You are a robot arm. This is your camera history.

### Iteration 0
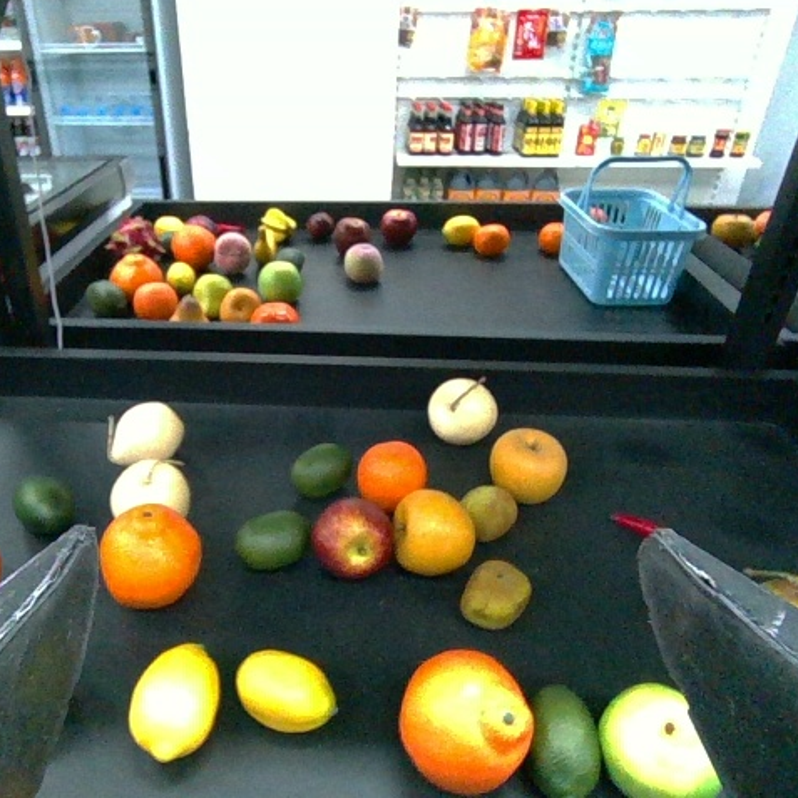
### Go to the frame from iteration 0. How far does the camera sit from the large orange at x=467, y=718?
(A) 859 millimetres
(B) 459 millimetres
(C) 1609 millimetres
B


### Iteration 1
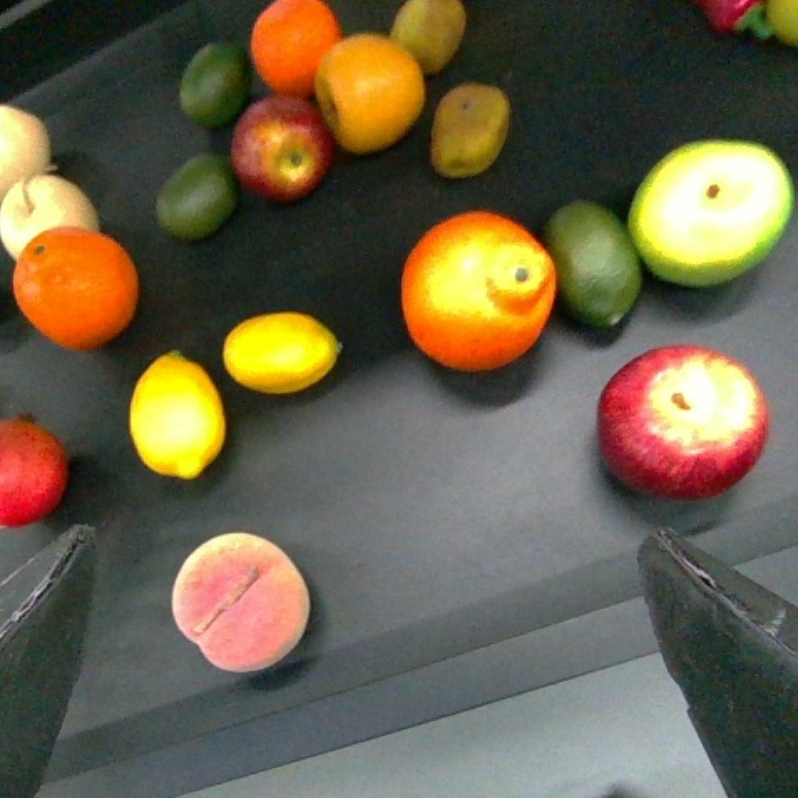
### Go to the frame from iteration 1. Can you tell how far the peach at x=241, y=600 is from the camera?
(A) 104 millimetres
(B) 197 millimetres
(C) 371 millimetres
C

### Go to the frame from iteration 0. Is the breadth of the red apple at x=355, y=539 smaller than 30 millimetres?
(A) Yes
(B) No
B

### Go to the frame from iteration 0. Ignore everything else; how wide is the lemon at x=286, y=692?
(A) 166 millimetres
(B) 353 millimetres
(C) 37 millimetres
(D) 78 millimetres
D

